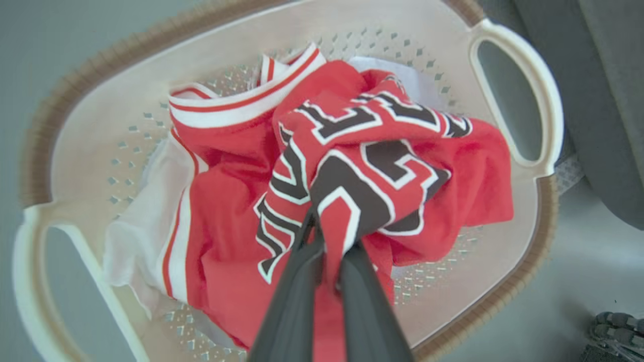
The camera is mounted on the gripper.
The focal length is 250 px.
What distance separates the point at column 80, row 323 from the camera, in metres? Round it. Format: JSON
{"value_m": 0.26}
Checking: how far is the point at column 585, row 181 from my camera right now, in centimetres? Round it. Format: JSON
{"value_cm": 36}
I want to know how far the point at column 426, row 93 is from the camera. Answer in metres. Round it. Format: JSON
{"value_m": 0.23}
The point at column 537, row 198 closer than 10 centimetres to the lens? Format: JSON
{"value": false}
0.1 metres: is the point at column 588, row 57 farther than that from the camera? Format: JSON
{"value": true}
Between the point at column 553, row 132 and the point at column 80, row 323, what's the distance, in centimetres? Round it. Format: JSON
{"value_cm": 47}
